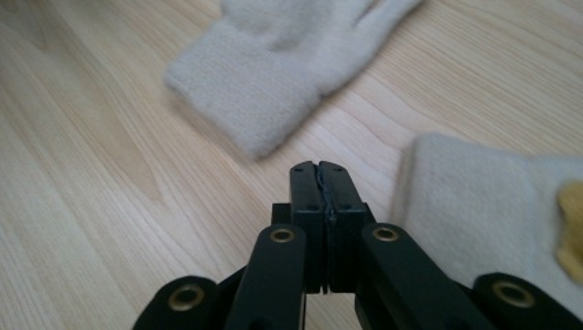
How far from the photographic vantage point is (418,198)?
14.9cm

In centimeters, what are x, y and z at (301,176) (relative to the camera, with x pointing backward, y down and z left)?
(-9.5, 0.4, -0.3)

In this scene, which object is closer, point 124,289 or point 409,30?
point 124,289

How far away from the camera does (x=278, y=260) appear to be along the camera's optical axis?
0.062m

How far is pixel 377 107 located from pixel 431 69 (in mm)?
42

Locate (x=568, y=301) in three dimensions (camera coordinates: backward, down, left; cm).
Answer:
(-11.8, 5.4, -10.9)

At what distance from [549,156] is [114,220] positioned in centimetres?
22.7

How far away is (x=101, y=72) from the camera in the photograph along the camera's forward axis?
18.8 centimetres

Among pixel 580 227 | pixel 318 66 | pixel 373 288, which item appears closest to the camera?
pixel 373 288

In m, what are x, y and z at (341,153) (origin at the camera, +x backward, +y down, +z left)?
(-0.160, -0.006, -0.027)

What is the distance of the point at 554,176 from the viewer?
0.489ft

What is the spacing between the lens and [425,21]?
7.40 inches

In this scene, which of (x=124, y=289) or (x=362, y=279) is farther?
(x=124, y=289)

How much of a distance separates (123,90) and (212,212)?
99 millimetres

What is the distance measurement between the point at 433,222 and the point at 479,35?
12.3 cm

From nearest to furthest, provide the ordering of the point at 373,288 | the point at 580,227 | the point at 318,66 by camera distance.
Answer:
the point at 373,288, the point at 580,227, the point at 318,66

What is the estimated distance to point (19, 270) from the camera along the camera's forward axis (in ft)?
0.484

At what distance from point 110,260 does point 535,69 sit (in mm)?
252

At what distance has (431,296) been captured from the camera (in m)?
0.051

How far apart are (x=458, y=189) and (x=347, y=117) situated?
6.8 centimetres

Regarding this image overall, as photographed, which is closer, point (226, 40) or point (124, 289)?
point (124, 289)

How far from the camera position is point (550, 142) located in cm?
15.5

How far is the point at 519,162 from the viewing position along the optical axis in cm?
15.2
